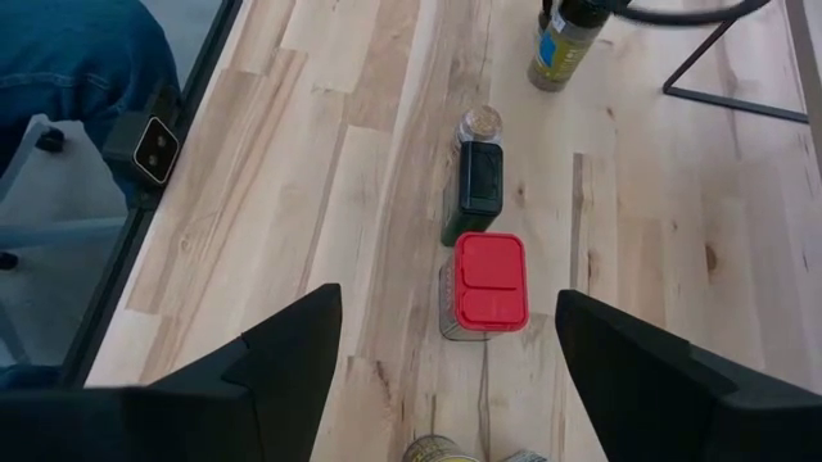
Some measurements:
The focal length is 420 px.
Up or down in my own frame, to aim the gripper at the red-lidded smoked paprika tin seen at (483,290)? down
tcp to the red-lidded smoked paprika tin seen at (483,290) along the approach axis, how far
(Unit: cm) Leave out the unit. 14.6
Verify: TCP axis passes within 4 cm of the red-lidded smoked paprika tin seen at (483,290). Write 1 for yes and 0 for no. 0
